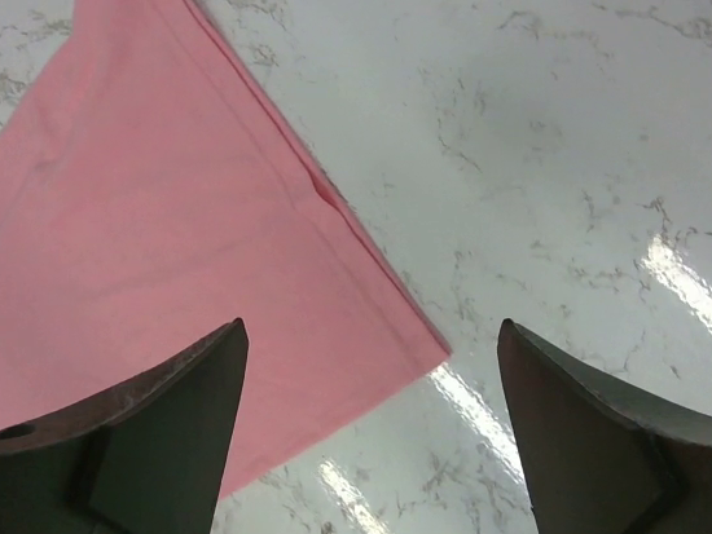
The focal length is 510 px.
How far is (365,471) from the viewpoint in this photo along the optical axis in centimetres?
30.1

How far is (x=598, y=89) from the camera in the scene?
225 mm

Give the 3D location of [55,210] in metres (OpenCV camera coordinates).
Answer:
(-0.230, -0.044, 0.395)

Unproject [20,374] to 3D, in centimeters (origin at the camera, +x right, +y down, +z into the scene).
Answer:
(-28.5, 9.1, 43.8)

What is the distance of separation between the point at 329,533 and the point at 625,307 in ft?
0.735

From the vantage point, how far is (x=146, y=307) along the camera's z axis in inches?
14.31

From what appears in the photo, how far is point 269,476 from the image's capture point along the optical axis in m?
0.333

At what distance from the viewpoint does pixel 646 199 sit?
0.221 m

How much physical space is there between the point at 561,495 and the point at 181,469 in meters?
0.075

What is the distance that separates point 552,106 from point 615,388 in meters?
0.178

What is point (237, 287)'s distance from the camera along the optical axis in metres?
0.326

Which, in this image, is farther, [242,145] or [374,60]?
[242,145]

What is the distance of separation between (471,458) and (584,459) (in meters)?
0.199

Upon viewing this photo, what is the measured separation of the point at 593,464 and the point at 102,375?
1.281 feet

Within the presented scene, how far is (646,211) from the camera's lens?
0.222 meters

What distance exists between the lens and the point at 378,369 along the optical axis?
0.950 feet

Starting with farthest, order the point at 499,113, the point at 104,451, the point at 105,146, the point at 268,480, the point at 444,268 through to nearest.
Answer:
1. the point at 105,146
2. the point at 268,480
3. the point at 444,268
4. the point at 499,113
5. the point at 104,451

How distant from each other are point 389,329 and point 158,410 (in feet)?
0.657

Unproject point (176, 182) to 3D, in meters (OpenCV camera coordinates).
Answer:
(-0.118, -0.056, 0.338)

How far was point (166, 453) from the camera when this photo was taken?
0.094 meters

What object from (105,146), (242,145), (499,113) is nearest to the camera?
(499,113)

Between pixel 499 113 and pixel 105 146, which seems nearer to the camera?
pixel 499 113
